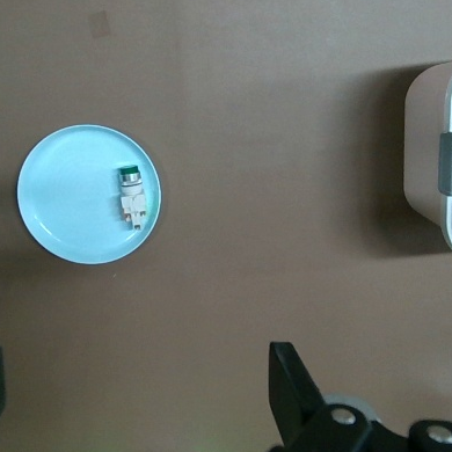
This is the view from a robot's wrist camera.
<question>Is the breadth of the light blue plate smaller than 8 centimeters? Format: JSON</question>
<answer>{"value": false}</answer>
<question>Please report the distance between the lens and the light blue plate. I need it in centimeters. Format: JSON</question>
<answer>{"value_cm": 58.9}</answer>
